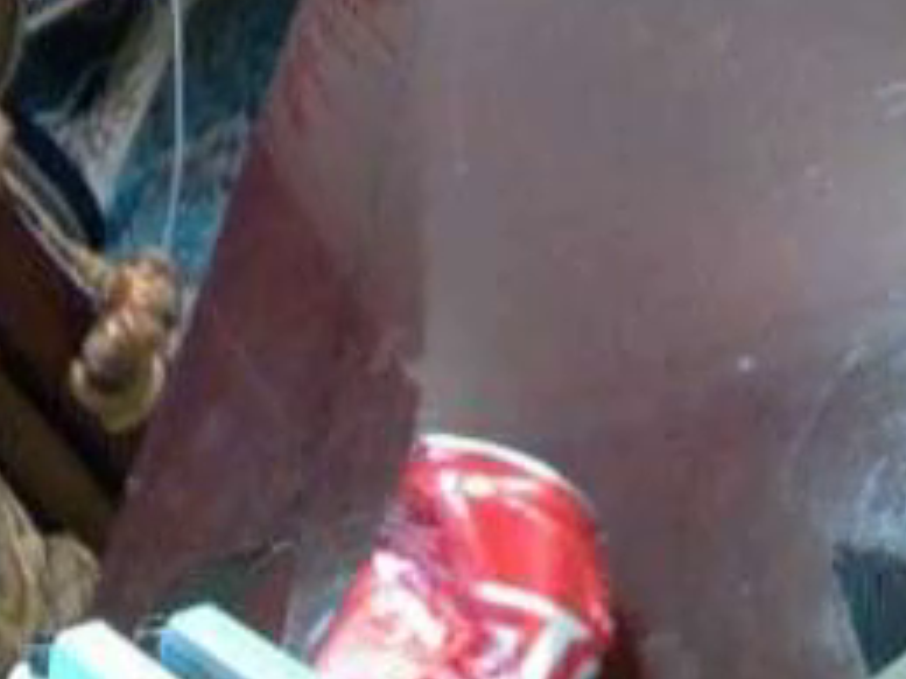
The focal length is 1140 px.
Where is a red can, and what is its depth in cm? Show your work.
Position in the image: (491, 575)
Edge pixels: (376, 538), (608, 654)
Span in pixels = sqrt((608 - 376)^2 + (654 - 538)^2) = 259 px
True span: about 5.9 cm
Depth = focal length * true span / span in pixels = 1140 * 5.9 / 259 = 26.0 cm
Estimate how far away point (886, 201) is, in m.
0.33
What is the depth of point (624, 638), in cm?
29.5
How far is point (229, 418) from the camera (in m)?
0.44
